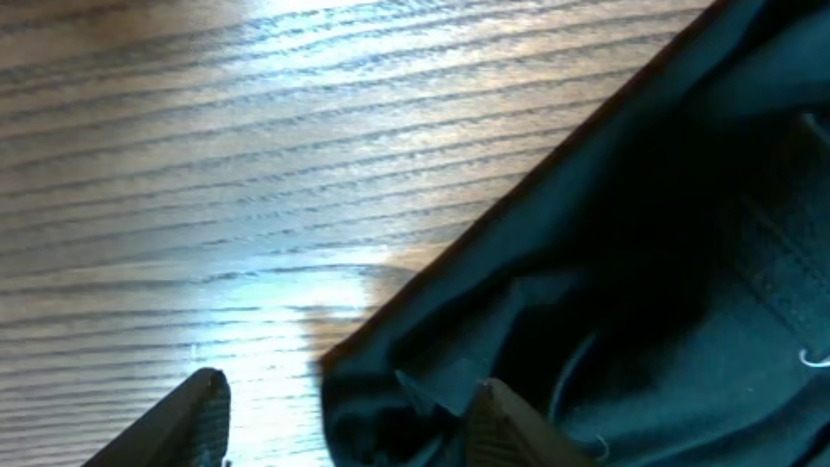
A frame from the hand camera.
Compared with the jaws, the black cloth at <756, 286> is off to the right.
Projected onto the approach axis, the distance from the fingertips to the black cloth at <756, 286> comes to 1.8in.
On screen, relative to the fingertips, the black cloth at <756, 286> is higher.
